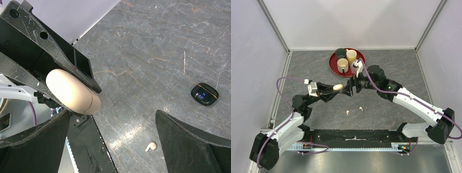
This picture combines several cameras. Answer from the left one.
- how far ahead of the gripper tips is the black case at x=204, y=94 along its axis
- 0.136 metres.
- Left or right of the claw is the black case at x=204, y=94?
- Right.
